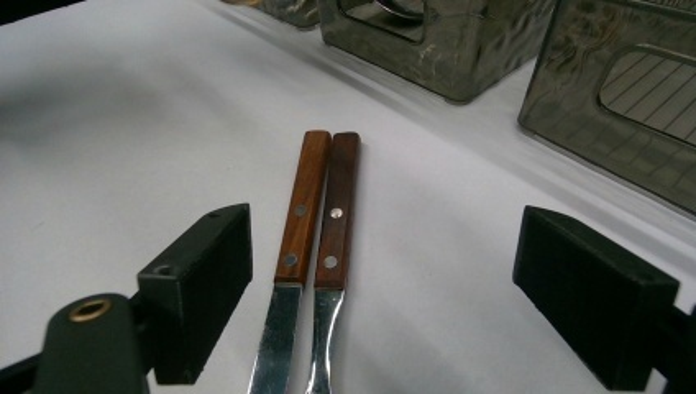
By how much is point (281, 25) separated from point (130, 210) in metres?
0.233

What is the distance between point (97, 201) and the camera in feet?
0.678

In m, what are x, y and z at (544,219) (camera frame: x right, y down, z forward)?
(0.048, 0.005, 0.087)

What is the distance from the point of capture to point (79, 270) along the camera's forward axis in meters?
0.175

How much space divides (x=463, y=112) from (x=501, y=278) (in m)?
0.115

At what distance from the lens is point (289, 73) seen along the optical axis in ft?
0.919

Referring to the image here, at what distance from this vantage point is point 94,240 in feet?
0.613

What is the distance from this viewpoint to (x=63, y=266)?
6.99 inches

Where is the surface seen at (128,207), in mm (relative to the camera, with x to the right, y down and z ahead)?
(-124, 6, 200)

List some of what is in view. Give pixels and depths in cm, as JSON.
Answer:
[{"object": "wooden-handled knife", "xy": [299, 222], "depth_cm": 16.7}]

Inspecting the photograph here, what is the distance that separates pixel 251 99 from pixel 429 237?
0.557 ft

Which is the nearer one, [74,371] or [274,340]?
[74,371]

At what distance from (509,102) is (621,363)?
19.2 cm

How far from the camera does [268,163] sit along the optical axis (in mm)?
211

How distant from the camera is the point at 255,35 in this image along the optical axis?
1.101 ft

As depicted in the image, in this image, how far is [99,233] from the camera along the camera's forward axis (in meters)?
0.190

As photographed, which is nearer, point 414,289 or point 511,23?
point 414,289

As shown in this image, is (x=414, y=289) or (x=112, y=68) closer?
(x=414, y=289)
